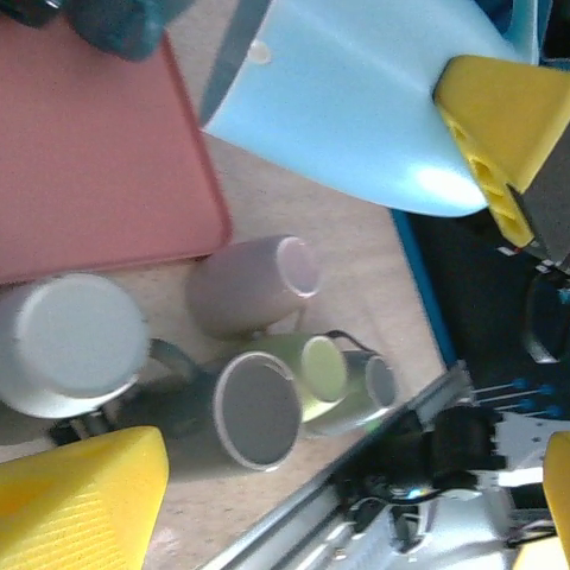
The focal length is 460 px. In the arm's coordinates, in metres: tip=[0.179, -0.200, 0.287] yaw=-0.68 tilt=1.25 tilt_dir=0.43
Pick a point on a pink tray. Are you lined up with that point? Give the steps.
Pink tray: pixel (92, 172)
Spot straight below the gripper: left of the image
Gap right in the image ~ 0.010 m
Gap up in the image ~ 0.245 m
Image right, in the arm's axes = (cos(yaw), sin(yaw)) = (cos(-0.68), sin(-0.68)) = (0.778, -0.629)
Image up, in the arm's axes = (-sin(yaw), cos(yaw)) = (0.629, 0.778)
Move = gap right * image right + gap up * image up = 0.010 * (0.778, -0.629) + 0.245 * (0.629, 0.778) = (0.162, 0.184) m
Target = tip + move = (0.179, -0.200) + (0.162, 0.184) = (0.341, -0.016) m
Length of the move = sqrt(0.162**2 + 0.184**2) = 0.245 m
Lined up (within 0.02 m)? 0.245 >= 0.02, so no
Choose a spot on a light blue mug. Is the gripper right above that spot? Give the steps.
Light blue mug: pixel (321, 86)
Spot straight below the gripper: left of the image
Gap right in the image ~ -0.022 m (as if seen from straight overhead; perspective puts the point's pixel right of the landing spot)
Gap up in the image ~ 0.088 m
Image right, in the arm's axes = (cos(yaw), sin(yaw)) = (cos(-0.68), sin(-0.68)) = (0.778, -0.629)
Image up, in the arm's axes = (-sin(yaw), cos(yaw)) = (0.629, 0.778)
Move = gap right * image right + gap up * image up = -0.022 * (0.778, -0.629) + 0.088 * (0.629, 0.778) = (0.038, 0.082) m
Target = tip + move = (0.179, -0.200) + (0.038, 0.082) = (0.217, -0.118) m
Length of the move = sqrt(0.038**2 + 0.082**2) = 0.090 m
Lined up (within 0.02 m)? 0.090 >= 0.02, so no
